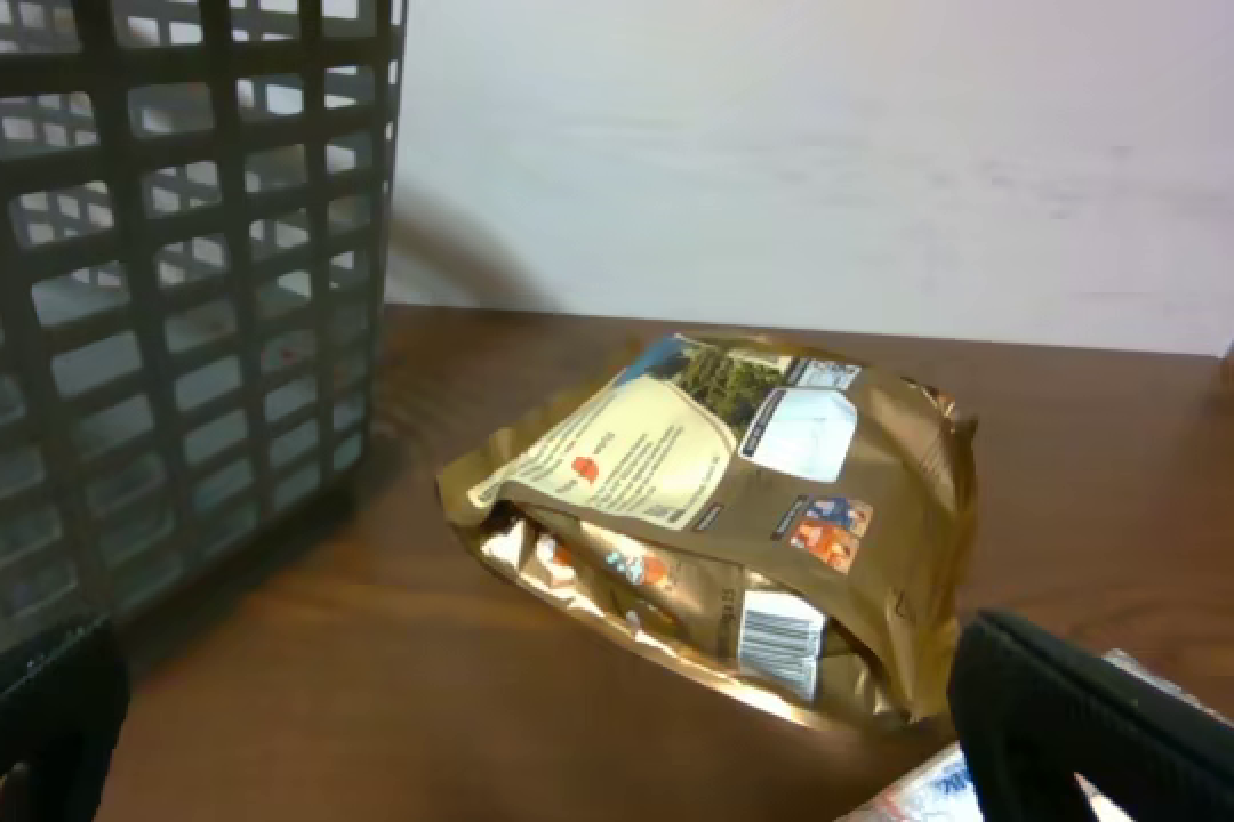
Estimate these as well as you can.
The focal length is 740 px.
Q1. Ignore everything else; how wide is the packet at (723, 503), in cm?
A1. 22.0 centimeters

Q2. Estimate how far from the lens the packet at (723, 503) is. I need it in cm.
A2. 31.7 centimeters

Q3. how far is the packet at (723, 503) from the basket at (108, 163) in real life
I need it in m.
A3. 0.251 meters

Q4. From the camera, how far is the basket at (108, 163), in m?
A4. 0.198 meters

